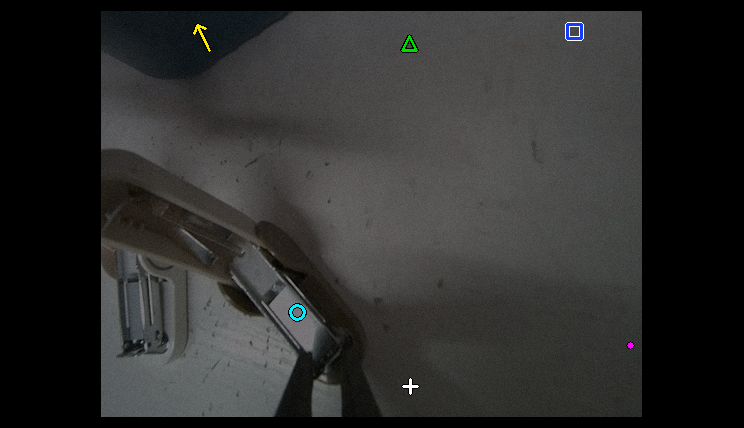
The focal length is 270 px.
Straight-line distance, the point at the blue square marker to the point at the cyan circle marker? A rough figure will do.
6 inches
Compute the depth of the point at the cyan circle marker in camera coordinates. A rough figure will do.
4 inches
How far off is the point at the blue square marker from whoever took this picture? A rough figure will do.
5 inches
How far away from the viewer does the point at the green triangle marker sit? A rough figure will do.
5 inches
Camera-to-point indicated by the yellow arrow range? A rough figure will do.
4 inches
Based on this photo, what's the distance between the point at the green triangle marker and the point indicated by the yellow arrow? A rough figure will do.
4 inches
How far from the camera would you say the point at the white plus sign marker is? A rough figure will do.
4 inches
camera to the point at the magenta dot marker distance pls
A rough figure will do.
4 inches
